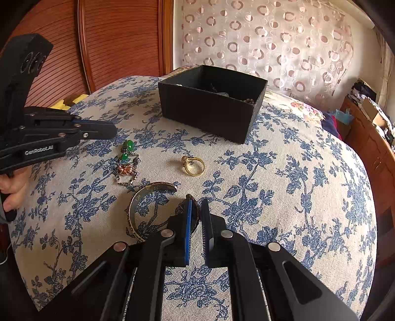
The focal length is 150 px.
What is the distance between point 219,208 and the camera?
0.428ft

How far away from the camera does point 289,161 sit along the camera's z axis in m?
0.170

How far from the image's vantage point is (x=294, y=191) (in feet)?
0.462

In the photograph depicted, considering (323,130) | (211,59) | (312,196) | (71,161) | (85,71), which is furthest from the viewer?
(211,59)

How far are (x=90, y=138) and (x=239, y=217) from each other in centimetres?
16.2

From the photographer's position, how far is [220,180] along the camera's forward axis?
149 millimetres

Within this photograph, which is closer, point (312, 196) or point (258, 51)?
point (312, 196)

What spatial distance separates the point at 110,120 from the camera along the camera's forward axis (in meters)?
0.217

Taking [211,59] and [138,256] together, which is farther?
[211,59]

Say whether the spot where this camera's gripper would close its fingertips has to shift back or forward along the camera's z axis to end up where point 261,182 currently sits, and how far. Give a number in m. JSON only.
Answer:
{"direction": "forward", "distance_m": 0.019}

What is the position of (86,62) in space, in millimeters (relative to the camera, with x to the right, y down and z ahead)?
(-621, -590, 531)

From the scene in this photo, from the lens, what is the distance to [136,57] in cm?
85.2

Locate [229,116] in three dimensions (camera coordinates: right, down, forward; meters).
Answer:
(0.037, -0.056, 0.162)

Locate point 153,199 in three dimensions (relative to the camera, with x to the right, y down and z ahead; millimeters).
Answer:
(-39, 30, 134)

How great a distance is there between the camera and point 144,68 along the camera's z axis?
99.1cm

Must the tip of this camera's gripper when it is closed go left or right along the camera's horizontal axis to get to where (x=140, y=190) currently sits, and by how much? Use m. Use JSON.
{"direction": "left", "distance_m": 0.054}

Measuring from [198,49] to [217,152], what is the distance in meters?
2.202

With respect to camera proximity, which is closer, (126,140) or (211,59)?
(126,140)

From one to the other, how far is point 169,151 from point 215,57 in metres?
2.105

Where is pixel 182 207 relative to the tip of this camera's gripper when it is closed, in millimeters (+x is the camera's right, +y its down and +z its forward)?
(-14, 0, 1)

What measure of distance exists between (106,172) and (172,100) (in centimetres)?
12.3

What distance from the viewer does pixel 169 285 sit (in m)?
0.087

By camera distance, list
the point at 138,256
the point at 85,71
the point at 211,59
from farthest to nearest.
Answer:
the point at 211,59, the point at 85,71, the point at 138,256

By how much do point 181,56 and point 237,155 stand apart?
2344mm

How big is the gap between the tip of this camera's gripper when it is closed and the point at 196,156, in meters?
0.061

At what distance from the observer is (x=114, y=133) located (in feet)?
0.495

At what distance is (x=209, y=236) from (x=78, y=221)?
13.1cm
